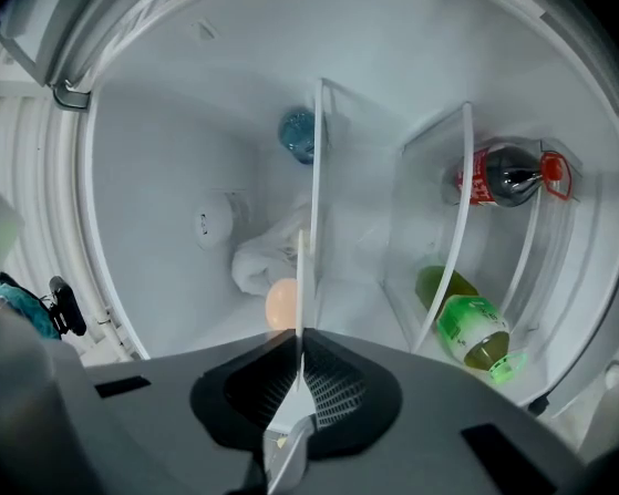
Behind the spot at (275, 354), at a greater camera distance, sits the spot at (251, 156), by 32.8 cm.
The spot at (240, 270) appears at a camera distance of 32.4 cm.
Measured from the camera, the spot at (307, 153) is 27.3 cm away.
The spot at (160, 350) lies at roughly 18.0 cm from the camera.
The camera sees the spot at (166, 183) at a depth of 18.6 cm.
